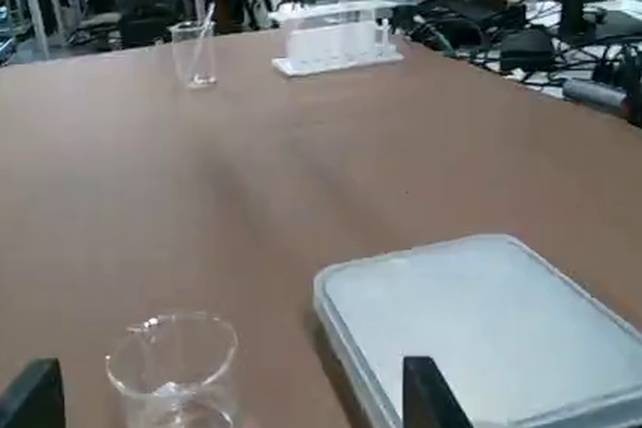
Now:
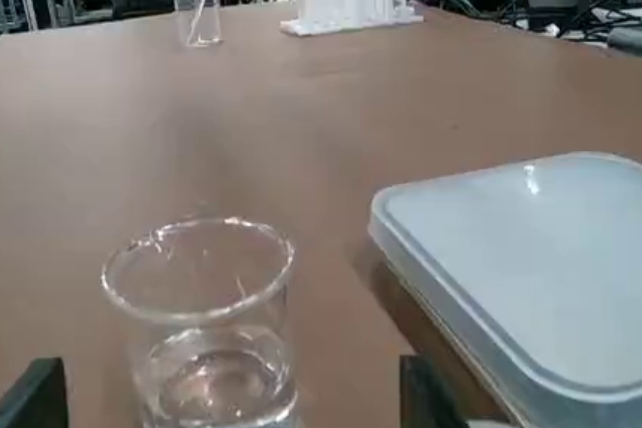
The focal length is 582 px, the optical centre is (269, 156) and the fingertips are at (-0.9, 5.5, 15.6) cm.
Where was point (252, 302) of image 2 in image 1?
[208, 380]
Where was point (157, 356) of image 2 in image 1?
[144, 409]
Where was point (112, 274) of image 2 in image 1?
[113, 357]
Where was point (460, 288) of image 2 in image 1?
[366, 363]
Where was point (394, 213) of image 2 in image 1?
[330, 293]
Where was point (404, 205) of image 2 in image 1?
[340, 285]
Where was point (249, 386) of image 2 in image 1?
out of view
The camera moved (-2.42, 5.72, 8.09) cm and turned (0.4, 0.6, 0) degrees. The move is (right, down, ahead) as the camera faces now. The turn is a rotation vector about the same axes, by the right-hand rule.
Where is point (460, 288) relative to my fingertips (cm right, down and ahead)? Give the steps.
In image 1: (366, 363)
Lens distortion: small
With the camera's turn undone = (366, 363) rotated by (-0.4, -0.6, 0) degrees = (360, 367)
Disparity in x = 360 - 460 = -100 px
Pixels from centre = 360 - 269 = 91 px
Depth = (focal length · move right - pixels from centre · move ahead) / disparity = (582 · (-2.42) - 91 · 8.09) / (-100) = (-1408.44 - 736.19) / (-100) = -2144.63 / (-100) = 21.4 cm
Right of the camera = (x - centre x) · depth / focal length = (460 - 269) · 21.4 / 582 = 7.0 cm
Down from the camera = (y - centre y) · depth / focal length = (288 - 156) · 21.4 / 582 = 4.9 cm
From the fingertips = (right, down, depth) - fingertips = (7.0, 4.9, 21.4) - (-0.9, 5.5, 15.6) = (7.9, -0.6, 5.8) cm
Between the fingers? no
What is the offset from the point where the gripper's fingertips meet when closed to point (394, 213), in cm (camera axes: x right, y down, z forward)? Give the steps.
In image 1: (330, 293)
Lens distortion: small
With the camera's turn undone = (330, 293) rotated by (-0.4, -0.6, 0) degrees = (324, 297)
Disparity in y = 297 - 213 = 84 px
Pixels from centre = 297 - 156 = 141 px
Depth = (focal length · move down - pixels from centre · move ahead) / disparity = (582 · 5.72 - 141 · 8.09) / 84 = (3329.04 - 1140.69) / 84 = 2188.35 / 84 = 26.1 cm
Right of the camera = (x - centre x) · depth / focal length = (394 - 269) · 26.1 / 582 = 5.6 cm
Down from the camera = (y - centre y) · depth / focal length = (213 - 156) · 26.1 / 582 = 2.6 cm
From the fingertips = (right, down, depth) - fingertips = (5.6, 2.6, 26.1) - (-0.9, 5.5, 15.6) = (6.5, -2.9, 10.5) cm
Between the fingers? no
